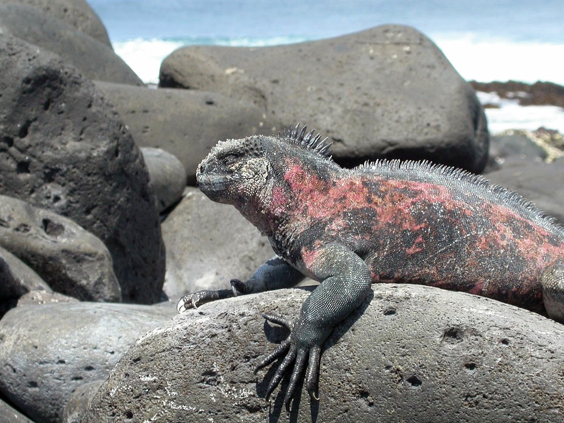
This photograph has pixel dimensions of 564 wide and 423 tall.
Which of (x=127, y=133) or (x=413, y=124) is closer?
(x=127, y=133)

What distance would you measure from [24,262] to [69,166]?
0.99 metres

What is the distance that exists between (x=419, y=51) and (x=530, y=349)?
29.3ft

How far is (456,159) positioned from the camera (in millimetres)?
10703

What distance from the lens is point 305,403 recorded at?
127 inches

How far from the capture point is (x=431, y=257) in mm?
3656

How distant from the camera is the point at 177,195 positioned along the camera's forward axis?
8.82 metres

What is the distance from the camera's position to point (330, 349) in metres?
3.26

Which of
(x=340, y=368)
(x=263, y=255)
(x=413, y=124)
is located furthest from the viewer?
(x=413, y=124)

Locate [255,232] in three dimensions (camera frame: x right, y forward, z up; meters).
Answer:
(-0.26, 7.98, -0.20)

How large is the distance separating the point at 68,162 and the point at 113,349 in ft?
8.21

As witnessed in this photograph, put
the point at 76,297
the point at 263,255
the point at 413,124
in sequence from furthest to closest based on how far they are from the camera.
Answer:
the point at 413,124, the point at 263,255, the point at 76,297

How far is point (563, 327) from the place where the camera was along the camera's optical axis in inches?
135

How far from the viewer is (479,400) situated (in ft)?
10.2

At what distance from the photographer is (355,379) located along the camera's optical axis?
3205 mm

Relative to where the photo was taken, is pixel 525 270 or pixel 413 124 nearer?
pixel 525 270

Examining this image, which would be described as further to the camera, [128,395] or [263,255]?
[263,255]

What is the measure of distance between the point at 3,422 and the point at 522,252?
2.73 metres

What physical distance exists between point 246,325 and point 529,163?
10.4 m

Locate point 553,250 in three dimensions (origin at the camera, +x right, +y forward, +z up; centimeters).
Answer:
(126, 373, -18)

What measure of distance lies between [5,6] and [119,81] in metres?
1.71

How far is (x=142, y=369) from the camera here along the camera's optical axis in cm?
338

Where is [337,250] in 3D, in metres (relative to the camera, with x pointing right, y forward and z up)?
(0.24, 3.47, -0.17)
